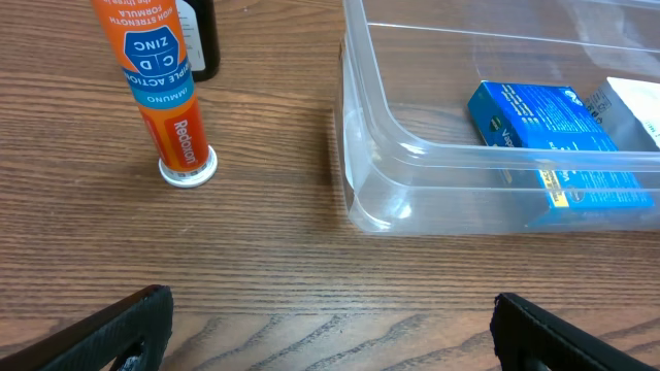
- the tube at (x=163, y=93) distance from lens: 144 mm
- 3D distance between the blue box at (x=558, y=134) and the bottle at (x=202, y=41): 250 mm
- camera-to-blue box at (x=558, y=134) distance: 229 mm
